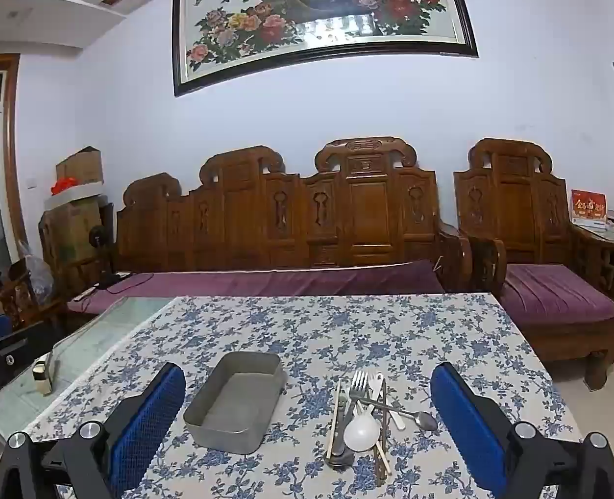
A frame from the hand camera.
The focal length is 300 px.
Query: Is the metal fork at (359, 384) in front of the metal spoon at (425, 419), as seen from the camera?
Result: no
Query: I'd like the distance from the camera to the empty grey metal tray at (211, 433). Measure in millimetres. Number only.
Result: 367
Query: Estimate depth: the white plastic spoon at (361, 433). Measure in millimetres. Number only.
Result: 374
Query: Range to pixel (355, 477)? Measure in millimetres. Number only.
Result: 316
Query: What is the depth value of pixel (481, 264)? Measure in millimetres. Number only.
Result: 1011
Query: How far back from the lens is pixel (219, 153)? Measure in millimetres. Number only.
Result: 1689
